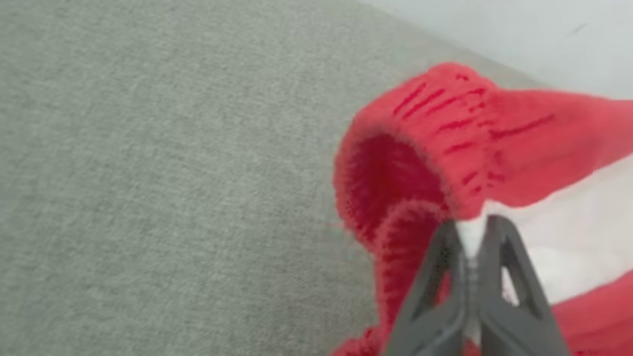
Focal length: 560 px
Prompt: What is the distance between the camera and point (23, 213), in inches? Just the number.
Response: 6.6

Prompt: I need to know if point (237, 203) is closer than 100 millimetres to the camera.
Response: No.

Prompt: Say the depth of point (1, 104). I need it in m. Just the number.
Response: 0.191

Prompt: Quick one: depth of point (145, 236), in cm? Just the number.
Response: 17.1

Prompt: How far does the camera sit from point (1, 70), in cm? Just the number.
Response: 20.1

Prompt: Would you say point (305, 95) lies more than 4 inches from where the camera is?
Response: Yes.

